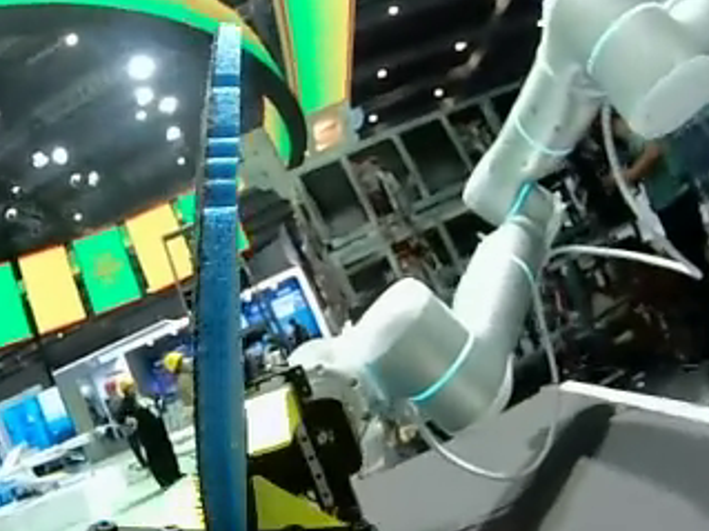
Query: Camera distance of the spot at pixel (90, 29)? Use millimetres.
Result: I'd estimate 3824 millimetres.
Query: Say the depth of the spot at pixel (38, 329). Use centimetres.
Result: Close to 571.7 centimetres.
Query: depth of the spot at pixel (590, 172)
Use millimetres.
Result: Estimated at 2486 millimetres.
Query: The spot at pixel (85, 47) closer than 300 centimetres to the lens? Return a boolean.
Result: False
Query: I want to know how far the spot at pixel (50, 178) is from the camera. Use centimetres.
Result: Estimated at 537.5 centimetres.
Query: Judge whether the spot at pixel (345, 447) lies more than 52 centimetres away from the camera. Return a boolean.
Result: False
